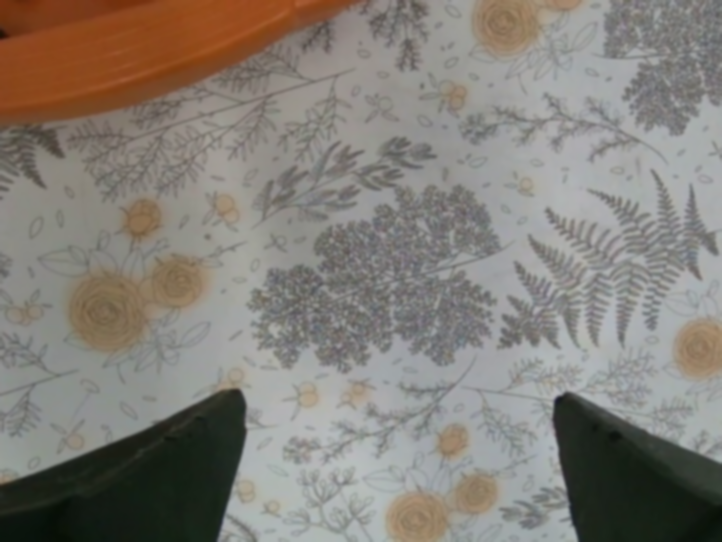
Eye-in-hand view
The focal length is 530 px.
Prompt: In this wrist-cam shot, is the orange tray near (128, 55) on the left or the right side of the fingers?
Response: Measured against the claw, the orange tray near (128, 55) lies left.

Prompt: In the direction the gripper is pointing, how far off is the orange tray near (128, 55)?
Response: The axial distance from the jaws to the orange tray near (128, 55) is 108 millimeters.

